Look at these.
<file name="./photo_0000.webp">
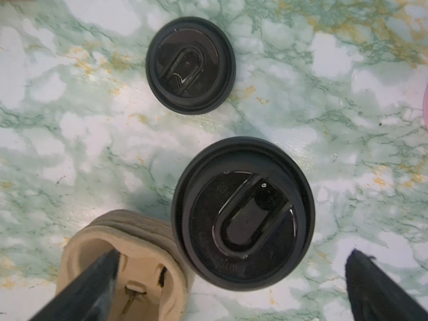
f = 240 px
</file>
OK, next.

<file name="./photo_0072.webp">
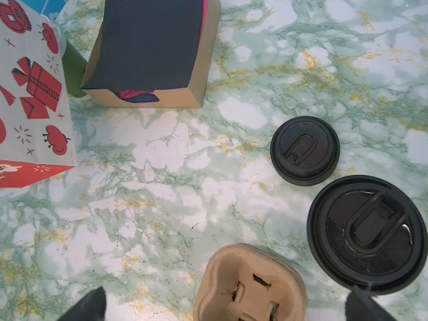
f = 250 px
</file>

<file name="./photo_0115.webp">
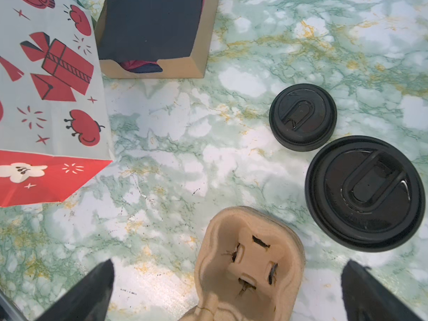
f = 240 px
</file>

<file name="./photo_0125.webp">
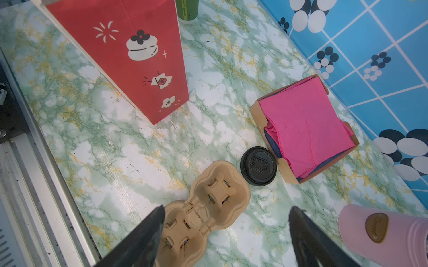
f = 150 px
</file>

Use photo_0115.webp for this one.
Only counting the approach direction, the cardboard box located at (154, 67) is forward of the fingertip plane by 35 cm.
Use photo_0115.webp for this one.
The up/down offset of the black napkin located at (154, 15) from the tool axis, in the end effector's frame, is 9 cm up.
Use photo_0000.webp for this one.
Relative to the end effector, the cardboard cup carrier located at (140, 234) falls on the left.
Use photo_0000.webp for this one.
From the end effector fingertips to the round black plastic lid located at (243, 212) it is 4 cm.
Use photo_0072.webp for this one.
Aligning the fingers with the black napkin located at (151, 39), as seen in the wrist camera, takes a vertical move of 7 cm up.
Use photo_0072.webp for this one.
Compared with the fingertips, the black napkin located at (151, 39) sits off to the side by 12 cm to the left.
